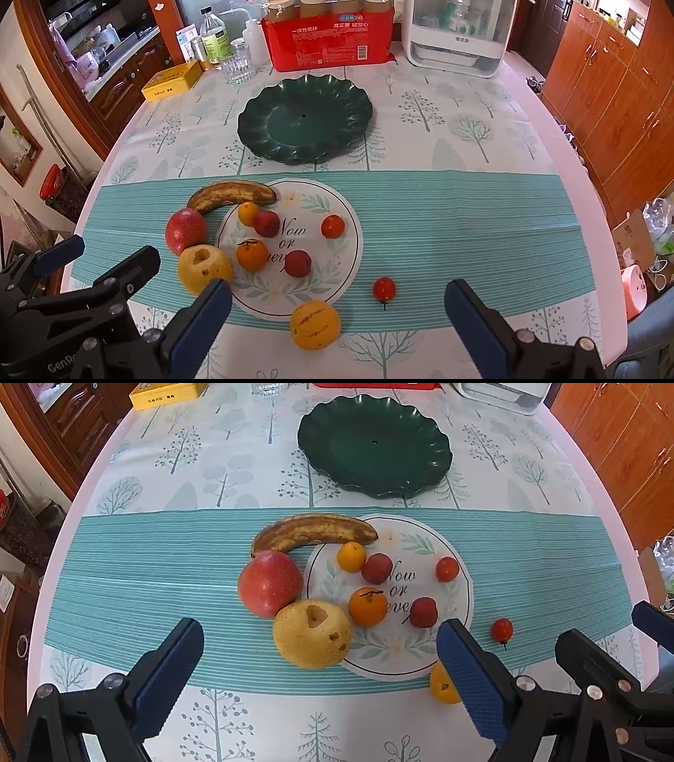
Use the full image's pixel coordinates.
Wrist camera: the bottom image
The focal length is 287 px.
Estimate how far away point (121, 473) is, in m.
0.422
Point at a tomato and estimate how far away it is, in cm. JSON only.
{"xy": [447, 569], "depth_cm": 29.9}
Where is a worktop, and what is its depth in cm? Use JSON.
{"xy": [244, 732], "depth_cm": 23.1}
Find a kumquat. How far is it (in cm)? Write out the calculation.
Location: (351, 556)
Edge pixels: (346, 571), (356, 542)
Apparent size = √((356 - 346)² + (571 - 542)²) = 31 px
True size ≈ 3.3 cm
Depth = focal length × true size / apparent size = 287 × 3.3 / 31 = 30.6 cm
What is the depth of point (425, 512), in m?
0.367
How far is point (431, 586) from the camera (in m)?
0.312
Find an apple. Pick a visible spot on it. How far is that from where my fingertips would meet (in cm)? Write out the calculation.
Where the fingertips would meet: pixel (315, 615), depth ≈ 13.1 cm
Apple: pixel (269, 583), depth ≈ 25.3 cm
Forward = object depth - fingertip depth = 25.3 - 13.1 = 12.2 cm
Right of the fingertips ≈ -4.2 cm
Down from the fingertips ≈ 0.4 cm
Straight-line distance = √(forward² + right² + down²) = √(12.2² + (-4.2)² + 0.4²) = 12.9 cm
